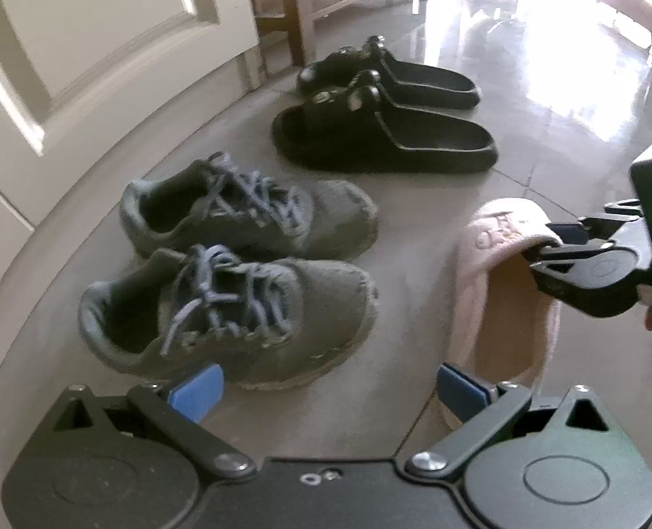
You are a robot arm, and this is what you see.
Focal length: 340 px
Find the grey sneakers. Give the pixel, then the depth in mm. If it isn't there, say "none".

229,267, 224 millimeters

Of the two, the spot at pixel 149,432 and the spot at pixel 142,268, which one is farther back?

The spot at pixel 142,268.

Guess how far the spot at pixel 429,337 is from the lens. In mm, please.

261 millimeters.

